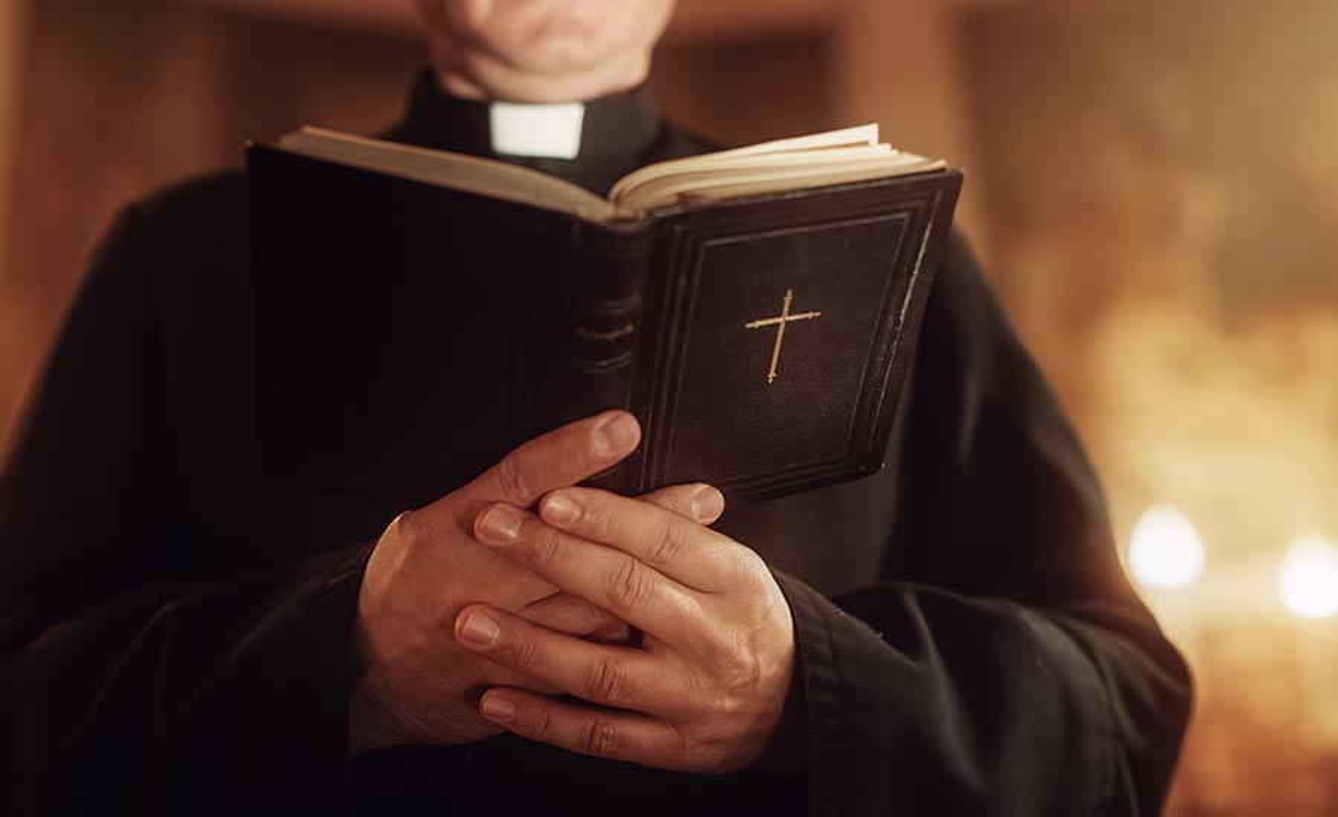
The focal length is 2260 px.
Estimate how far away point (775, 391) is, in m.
0.872
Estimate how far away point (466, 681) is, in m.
0.876
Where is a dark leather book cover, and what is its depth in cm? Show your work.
Position in the image: (582, 330)
Endpoints: (260, 330), (915, 330)
Span in the image = 915 − 260 = 655 px
Actual span ≈ 24.5 cm
Distance from the camera = focal length × actual span ÷ span in the image = 2260 × 24.5 ÷ 655 = 84.5 cm
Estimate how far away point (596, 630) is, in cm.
88.9
